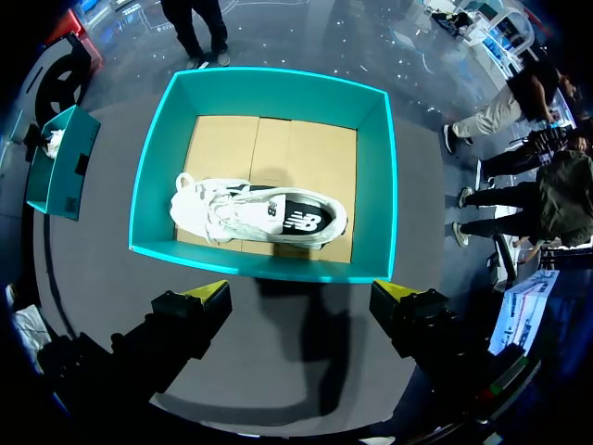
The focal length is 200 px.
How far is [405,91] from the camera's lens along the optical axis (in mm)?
1420

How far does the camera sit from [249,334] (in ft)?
1.094

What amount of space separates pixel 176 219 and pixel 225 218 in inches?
4.07

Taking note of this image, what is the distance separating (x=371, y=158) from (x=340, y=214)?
150 millimetres

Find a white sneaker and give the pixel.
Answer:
[269,213]

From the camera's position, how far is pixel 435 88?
152.5 cm

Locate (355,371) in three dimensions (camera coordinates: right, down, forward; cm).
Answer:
(13.2, 38.3, 35.0)

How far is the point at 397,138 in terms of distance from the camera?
1.394 ft

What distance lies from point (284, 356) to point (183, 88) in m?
0.569

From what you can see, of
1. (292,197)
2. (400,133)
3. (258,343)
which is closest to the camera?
(292,197)

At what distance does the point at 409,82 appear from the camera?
4.760 ft

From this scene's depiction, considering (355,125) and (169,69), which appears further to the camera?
(169,69)

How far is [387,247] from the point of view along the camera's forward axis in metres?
0.249

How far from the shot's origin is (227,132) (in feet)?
1.186

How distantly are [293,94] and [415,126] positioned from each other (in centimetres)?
36.2

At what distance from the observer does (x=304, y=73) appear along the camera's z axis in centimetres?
25.2

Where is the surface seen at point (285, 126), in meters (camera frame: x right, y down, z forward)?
(-0.031, -0.180, 0.378)

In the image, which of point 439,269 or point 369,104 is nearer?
point 369,104
